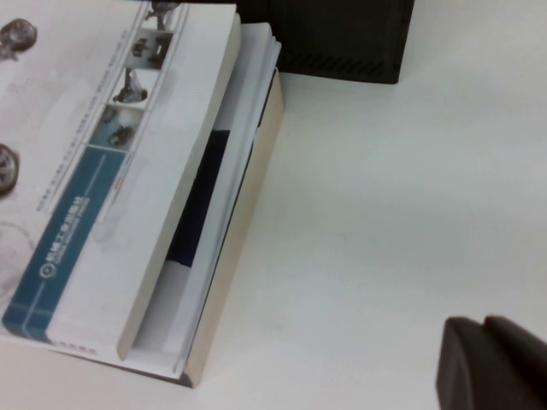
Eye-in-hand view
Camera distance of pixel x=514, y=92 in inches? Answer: Depth: 13.7 inches.
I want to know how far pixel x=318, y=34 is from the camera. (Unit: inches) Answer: That's 13.0 inches.
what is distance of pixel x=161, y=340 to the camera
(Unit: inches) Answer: About 9.6 inches from the camera.
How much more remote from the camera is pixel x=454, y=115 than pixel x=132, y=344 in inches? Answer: About 4.0 inches further away.
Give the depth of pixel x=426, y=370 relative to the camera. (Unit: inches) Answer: Roughly 10.8 inches.
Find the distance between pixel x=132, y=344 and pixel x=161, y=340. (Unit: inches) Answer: My estimate is 0.5 inches.
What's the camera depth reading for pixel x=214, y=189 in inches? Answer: I'd say 11.0 inches.
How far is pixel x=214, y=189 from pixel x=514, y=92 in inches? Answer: 8.5 inches or so.
